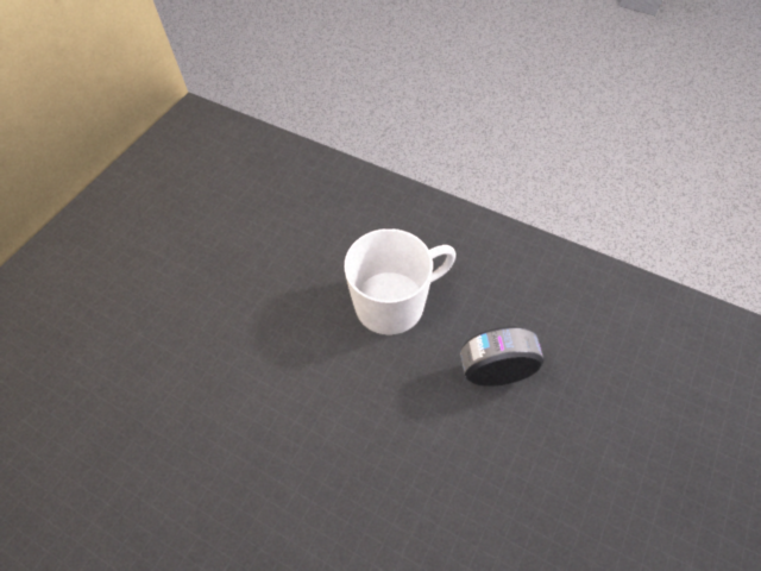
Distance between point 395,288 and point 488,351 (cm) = 17
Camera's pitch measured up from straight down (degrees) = 32
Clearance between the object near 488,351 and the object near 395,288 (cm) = 7
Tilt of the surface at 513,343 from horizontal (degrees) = 6
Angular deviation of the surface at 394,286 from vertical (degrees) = 90
